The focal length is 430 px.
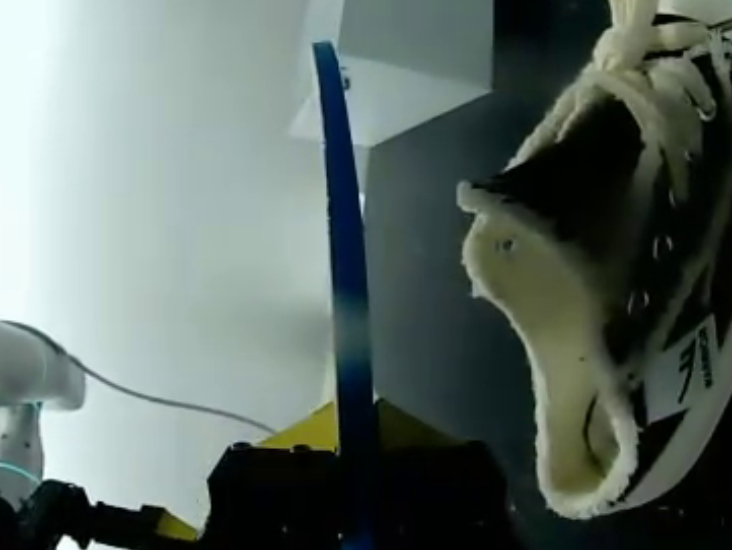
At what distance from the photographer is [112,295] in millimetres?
1387

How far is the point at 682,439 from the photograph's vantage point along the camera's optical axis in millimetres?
128

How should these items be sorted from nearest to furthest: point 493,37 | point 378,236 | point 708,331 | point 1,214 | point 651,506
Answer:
1. point 708,331
2. point 651,506
3. point 493,37
4. point 378,236
5. point 1,214

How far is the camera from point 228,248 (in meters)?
1.472

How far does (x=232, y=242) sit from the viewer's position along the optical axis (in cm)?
147.1

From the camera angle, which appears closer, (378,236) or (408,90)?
(408,90)

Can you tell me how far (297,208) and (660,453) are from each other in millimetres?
1442

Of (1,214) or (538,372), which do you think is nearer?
(538,372)

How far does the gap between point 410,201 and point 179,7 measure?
138.4 centimetres

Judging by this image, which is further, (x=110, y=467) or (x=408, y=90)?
(x=110, y=467)

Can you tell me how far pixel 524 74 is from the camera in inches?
11.65

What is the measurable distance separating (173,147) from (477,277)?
1.462 metres

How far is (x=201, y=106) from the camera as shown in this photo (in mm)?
1356

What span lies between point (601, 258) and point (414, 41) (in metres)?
0.288

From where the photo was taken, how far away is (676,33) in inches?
4.17

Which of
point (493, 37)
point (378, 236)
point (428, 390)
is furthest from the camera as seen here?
point (378, 236)

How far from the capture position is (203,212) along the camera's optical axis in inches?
56.25

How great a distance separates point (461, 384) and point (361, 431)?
0.991 feet

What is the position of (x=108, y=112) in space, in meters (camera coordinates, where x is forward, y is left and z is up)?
(1.275, 0.941, 0.580)

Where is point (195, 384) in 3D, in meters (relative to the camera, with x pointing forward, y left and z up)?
(1.523, 0.653, -0.429)

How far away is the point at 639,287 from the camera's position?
0.342ft

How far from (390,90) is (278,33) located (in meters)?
1.255

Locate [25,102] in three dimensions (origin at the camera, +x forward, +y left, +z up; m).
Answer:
(1.169, 1.328, 0.649)
